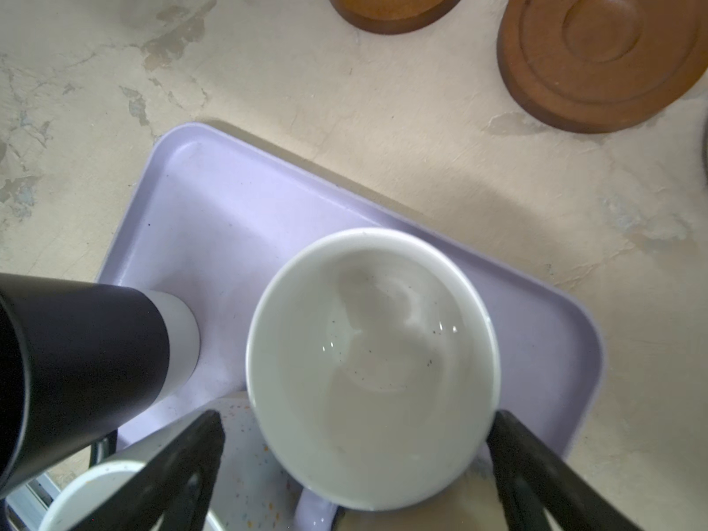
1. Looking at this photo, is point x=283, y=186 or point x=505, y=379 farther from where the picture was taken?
point x=283, y=186
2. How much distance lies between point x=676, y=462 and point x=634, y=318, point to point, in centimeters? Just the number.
7.1
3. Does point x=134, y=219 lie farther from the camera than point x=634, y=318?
yes
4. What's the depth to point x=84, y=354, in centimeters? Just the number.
12.9
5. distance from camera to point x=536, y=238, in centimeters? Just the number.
17.5
